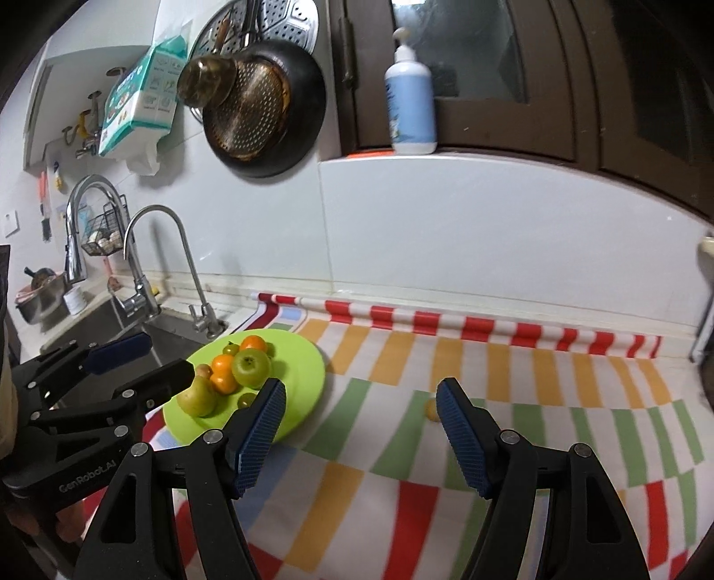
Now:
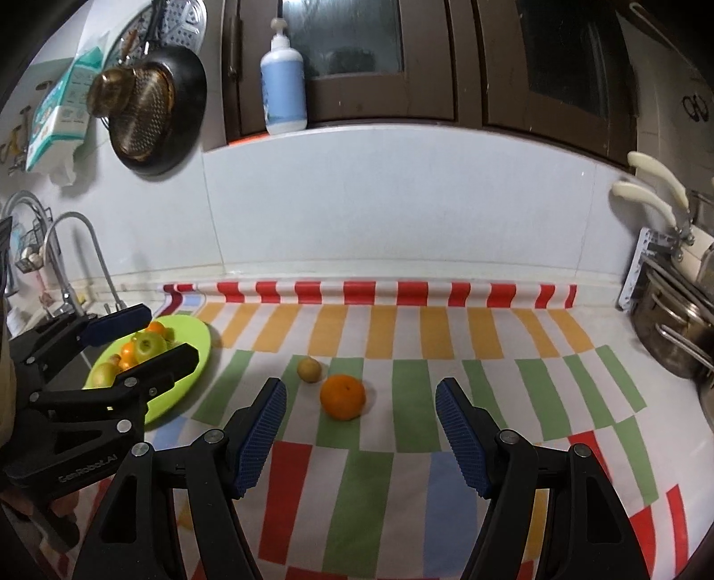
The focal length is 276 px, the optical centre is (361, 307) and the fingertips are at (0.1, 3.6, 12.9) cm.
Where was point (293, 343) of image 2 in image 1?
[413, 377]
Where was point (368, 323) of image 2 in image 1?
[485, 361]
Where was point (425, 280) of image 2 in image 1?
[539, 323]
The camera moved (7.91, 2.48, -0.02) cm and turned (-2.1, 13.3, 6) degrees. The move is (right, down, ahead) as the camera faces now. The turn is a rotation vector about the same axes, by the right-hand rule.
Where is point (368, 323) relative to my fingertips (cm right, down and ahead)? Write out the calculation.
In image 1: (485, 361)
Lens distortion: too large to triangulate
Estimated depth ≈ 36.4 cm
Right of the camera = (x - centre x) · depth / focal length = (368 - 361) · 36.4 / 276 = 0.9 cm
Down from the camera = (y - centre y) · depth / focal length = (323 - 307) · 36.4 / 276 = 2.1 cm
From the fingertips = (right, down, depth) - fingertips = (0.9, 2.1, 36.4) - (0.1, 3.6, 12.9) = (0.8, -1.5, 23.5) cm
Would closing now pinch that exact spot? no
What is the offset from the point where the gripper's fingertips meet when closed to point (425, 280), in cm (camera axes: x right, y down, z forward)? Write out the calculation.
In image 1: (539, 323)
Lens distortion: too large to triangulate
Estimated depth ≈ 37.3 cm
Right of the camera ≈ 8.9 cm
Down from the camera ≈ -3.6 cm
From the fingertips = (right, down, depth) - fingertips = (8.9, -3.6, 37.3) - (0.1, 3.6, 12.9) = (8.8, -7.2, 24.4) cm
Would closing now pinch that exact spot? no
